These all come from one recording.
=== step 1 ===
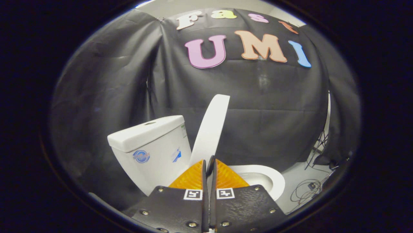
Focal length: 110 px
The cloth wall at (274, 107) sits three hundred nine millimetres from the camera.
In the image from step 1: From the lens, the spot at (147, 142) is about one hundred thirty-six millimetres away.
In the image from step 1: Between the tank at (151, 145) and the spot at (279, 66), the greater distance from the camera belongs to the spot at (279, 66).
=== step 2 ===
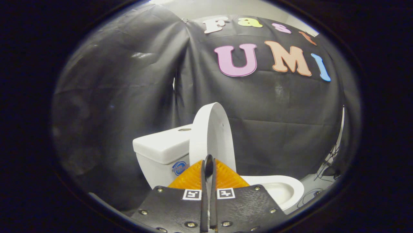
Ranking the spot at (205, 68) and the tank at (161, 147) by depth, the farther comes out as the spot at (205, 68).
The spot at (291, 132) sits two hundred eighty-one millimetres from the camera.
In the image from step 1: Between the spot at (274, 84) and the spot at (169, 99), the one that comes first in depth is the spot at (274, 84).
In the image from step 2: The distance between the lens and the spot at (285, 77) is two hundred seventy-six millimetres.
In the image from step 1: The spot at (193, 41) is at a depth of three hundred twenty-eight millimetres.
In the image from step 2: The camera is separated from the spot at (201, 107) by three hundred ninety-four millimetres.
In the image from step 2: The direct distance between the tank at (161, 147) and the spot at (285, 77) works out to four hundred twenty-five millimetres.
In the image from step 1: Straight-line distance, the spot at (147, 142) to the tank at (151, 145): eleven millimetres.
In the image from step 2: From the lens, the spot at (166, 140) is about one hundred twenty-two millimetres away.
